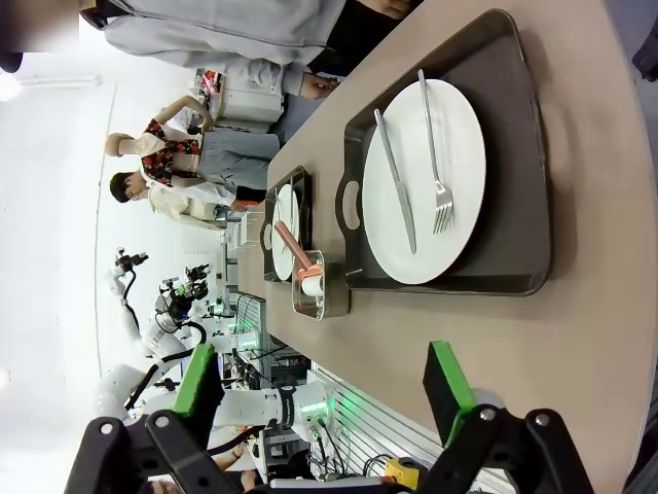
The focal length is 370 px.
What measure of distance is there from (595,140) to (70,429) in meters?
5.557

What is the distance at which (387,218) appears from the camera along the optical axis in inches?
20.78

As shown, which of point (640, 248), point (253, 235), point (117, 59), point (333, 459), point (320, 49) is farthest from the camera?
point (117, 59)

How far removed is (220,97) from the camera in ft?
13.285

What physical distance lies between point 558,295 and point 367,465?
0.761 meters

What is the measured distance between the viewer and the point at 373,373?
0.574m

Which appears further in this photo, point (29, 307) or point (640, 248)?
point (29, 307)

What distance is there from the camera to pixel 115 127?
430.5cm

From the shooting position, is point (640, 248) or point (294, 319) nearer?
point (640, 248)

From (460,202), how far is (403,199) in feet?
0.367

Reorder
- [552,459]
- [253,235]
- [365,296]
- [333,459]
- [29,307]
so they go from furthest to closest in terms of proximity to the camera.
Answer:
[29,307] > [253,235] > [333,459] > [365,296] > [552,459]

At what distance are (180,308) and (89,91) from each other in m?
4.792

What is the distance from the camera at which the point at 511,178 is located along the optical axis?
33.6 centimetres

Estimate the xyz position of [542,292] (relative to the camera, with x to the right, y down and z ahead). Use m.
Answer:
(0.192, 0.036, 0.301)

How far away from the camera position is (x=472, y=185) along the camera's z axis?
1.215 ft

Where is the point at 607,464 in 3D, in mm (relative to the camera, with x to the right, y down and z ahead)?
(228, 175, 209)

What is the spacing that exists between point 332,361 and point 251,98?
164.39 inches

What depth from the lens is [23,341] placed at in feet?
11.426

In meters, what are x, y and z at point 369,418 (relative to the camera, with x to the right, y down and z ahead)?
(0.097, 0.411, 0.865)

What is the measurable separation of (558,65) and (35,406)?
18.325 ft

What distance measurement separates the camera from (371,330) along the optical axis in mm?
586

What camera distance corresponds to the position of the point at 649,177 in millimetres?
201

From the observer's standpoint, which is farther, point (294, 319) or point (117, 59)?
point (117, 59)
